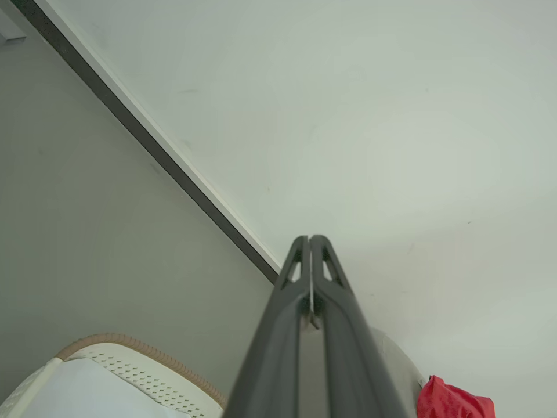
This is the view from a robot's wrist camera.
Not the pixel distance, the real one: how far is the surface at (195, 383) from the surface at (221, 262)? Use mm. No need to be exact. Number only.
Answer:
385
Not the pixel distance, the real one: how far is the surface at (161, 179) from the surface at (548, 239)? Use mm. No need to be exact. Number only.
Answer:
1006
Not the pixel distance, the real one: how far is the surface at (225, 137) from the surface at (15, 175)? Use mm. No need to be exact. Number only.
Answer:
377
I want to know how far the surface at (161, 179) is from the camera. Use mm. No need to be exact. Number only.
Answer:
731
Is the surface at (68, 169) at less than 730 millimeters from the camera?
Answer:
yes
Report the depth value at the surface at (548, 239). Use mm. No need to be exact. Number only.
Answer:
657
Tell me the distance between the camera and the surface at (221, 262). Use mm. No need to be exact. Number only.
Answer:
783
